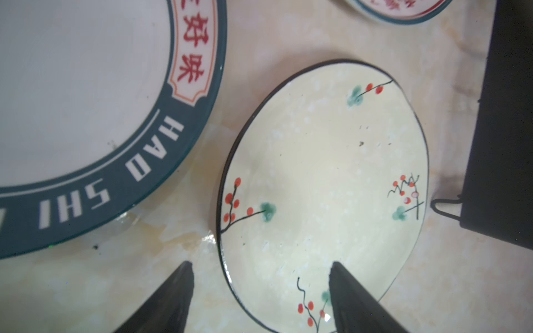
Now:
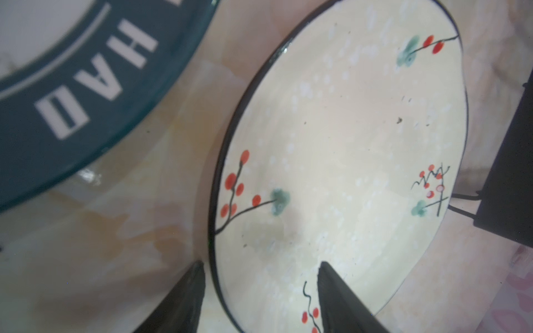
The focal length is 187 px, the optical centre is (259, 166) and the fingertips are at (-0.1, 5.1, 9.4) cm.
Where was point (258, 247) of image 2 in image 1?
[254, 246]
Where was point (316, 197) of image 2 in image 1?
[297, 207]
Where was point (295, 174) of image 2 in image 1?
[278, 191]
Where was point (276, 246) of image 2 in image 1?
[269, 246]
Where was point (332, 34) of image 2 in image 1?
[288, 99]
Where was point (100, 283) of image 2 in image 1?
[149, 271]
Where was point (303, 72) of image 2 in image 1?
[272, 123]
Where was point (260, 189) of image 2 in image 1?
[252, 203]
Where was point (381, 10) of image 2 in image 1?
[323, 78]
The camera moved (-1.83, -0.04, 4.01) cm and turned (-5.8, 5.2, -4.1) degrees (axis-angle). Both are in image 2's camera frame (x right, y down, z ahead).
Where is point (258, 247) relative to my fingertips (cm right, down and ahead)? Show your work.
Same point in image 1: (254, 246)
Lens distortion: small
Without the rotation = (254, 246) rotated by (5.8, -5.2, 4.1) degrees = (233, 224)
Disparity in x = 233 - 258 = -25 px
Pixels from centre = 233 - 259 = -26 px
Depth = (focal length × move right - pixels from centre × move ahead) / disparity = (187 × (-1.83) - (-26) × 4.01) / (-25) = (-342.21 - (-104.26)) / (-25) = -237.95 / (-25) = 9.5 cm
Right of the camera ≈ -0.1 cm
Down from the camera ≈ 3.9 cm
Offset = (right, down, depth) - fingertips = (-0.1, 3.9, 9.5) - (-0.1, 5.1, 9.4) = (0.0, -1.2, 0.1) cm
Is that point where the fingertips would close? maybe
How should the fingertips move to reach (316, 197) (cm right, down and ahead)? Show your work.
Same point in image 1: (297, 207)
Lens distortion: small
Without the rotation = (297, 207) rotated by (5.8, -5.2, 4.1) degrees = (277, 189)
Disparity in x = 277 - 316 = -39 px
Pixels from centre = 277 - 259 = 18 px
Depth = (focal length × move right - pixels from centre × move ahead) / disparity = (187 × (-1.83) - 18 × 4.01) / (-39) = (-342.21 - 72.18) / (-39) = -414.39 / (-39) = 10.6 cm
Right of the camera ≈ 3.2 cm
Down from the camera ≈ 1.6 cm
Offset = (right, down, depth) - fingertips = (3.2, 1.6, 10.6) - (-0.1, 5.1, 9.4) = (3.3, -3.5, 1.2) cm
Is that point where the fingertips would close? no
